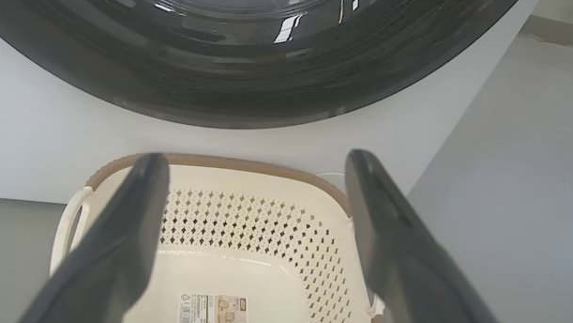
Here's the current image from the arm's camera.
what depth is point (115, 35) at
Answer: 14.4 inches
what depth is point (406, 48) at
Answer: 15.5 inches
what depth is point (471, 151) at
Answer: 37.3 inches
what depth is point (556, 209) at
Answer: 35.9 inches
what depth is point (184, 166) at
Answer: 19.5 inches
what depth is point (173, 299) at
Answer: 20.6 inches
